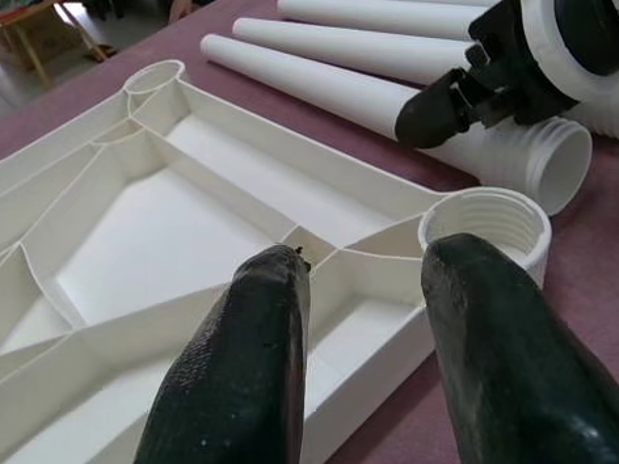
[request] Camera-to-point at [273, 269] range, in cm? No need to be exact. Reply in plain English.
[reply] The scene depth at the point at [273, 269] is 8 centimetres.
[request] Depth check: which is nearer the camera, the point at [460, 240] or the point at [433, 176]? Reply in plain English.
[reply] In the comparison between the point at [460, 240] and the point at [433, 176], the closer to the camera is the point at [460, 240].
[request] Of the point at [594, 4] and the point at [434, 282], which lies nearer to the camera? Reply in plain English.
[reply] Between the point at [594, 4] and the point at [434, 282], the one more in the foreground is the point at [434, 282].
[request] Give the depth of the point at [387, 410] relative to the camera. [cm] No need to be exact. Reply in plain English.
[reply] The point at [387, 410] appears at a camera distance of 24 centimetres.
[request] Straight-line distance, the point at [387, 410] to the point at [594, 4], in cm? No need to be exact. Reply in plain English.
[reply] Going straight from the point at [387, 410] to the point at [594, 4] covers 20 centimetres.
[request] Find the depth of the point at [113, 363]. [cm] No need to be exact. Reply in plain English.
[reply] Looking through the camera, the point at [113, 363] is about 27 centimetres away.
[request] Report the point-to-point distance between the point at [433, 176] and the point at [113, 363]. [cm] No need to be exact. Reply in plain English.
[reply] Going straight from the point at [433, 176] to the point at [113, 363] covers 22 centimetres.
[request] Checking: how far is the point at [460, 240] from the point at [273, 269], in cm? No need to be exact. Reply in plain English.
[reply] The straight-line distance between the point at [460, 240] and the point at [273, 269] is 3 centimetres.
